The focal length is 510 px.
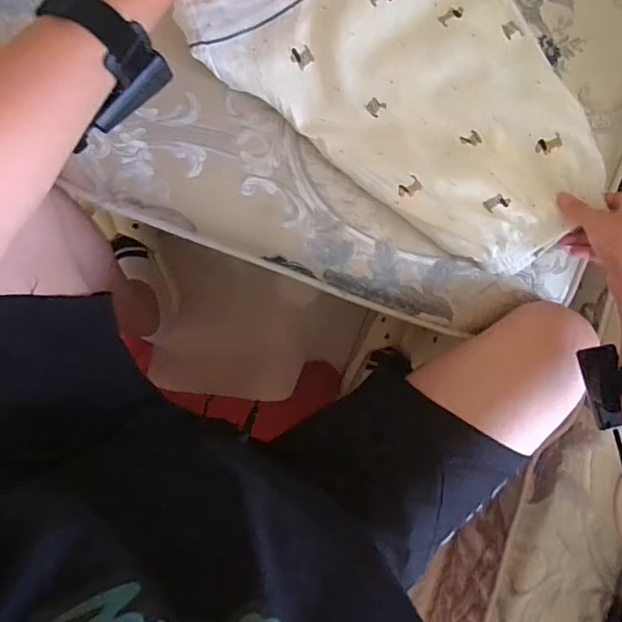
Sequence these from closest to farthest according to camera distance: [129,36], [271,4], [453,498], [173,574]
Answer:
[173,574] → [129,36] → [271,4] → [453,498]

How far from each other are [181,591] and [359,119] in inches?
14.85

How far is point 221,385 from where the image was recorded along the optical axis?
0.940 metres

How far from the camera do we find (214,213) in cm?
49.0

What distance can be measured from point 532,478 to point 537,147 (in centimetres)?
38.0

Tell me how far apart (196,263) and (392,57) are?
52.7cm

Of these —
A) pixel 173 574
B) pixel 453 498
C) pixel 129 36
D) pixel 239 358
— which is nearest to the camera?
pixel 173 574

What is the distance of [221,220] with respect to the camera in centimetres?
49.4

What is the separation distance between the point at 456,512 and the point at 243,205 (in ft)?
1.171

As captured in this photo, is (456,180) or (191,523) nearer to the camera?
(191,523)

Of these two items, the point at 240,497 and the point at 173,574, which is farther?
the point at 240,497

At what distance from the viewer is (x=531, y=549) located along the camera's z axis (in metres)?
0.582

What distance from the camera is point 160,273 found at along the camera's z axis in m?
0.849

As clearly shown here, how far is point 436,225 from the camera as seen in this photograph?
46.2 centimetres

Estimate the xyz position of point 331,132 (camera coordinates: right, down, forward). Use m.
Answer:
(0.019, -0.165, 0.452)

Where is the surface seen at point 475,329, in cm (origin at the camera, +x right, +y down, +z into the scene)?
(17.9, 1.8, 54.0)

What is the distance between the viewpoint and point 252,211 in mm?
490

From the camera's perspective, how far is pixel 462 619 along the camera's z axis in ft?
2.181

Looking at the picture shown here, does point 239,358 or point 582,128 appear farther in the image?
point 239,358

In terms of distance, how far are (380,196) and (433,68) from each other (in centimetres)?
13.4

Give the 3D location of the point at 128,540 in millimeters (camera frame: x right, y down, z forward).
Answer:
(-90, 113, 279)

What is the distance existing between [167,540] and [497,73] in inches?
18.01

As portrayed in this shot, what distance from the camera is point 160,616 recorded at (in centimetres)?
24.1
